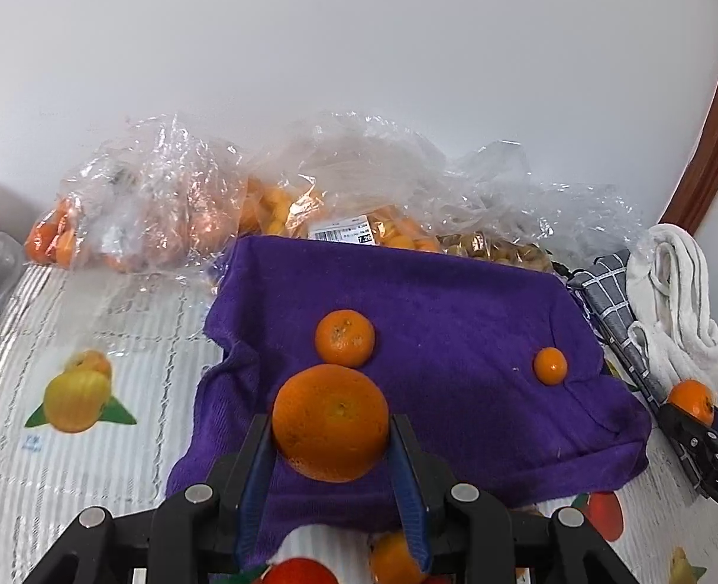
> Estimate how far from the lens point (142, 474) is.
Relative to the camera, point (142, 474) sits at a depth of 0.164 m.
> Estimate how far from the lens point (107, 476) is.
Relative to the camera, point (107, 476) sits at a depth of 0.155 m.
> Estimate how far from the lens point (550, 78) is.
Relative to the camera, point (550, 78) sits at a depth of 0.345 m.
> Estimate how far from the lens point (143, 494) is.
Relative to the camera, point (143, 494) sits at a depth of 0.156 m.
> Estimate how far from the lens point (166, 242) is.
Relative to the camera, point (166, 242) sits at a depth of 0.263 m.
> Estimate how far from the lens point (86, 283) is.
Relative to the camera, point (86, 283) sits at a depth of 0.251 m.
